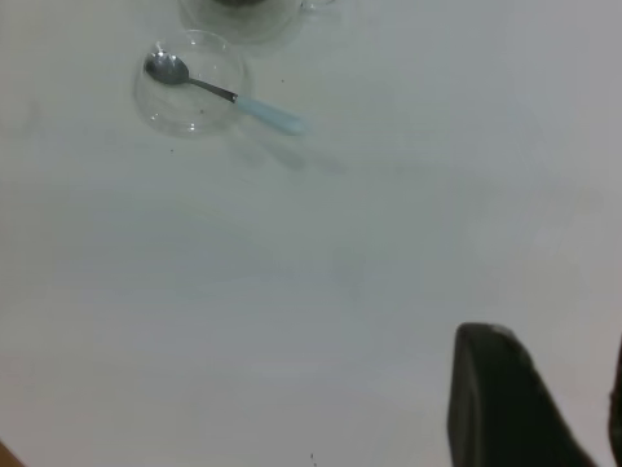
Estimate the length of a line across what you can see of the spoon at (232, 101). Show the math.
True size ≈ 12.5 cm
Edges: (146, 57), (294, 134)
Size in pixels = √((294 − 146)² + (134 − 57)²) = 167 px
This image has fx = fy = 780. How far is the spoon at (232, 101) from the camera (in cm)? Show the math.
Distance = focal length × true size / size in pixels = 780 × 12.5 / 167 = 58.4 cm
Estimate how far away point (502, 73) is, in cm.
58.8
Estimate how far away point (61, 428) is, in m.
0.449
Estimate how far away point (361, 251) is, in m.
0.510
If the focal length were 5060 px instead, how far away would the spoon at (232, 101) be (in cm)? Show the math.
Distance = focal length × true size / size in pixels = 5060 × 12.5 / 167 = 378.7 cm
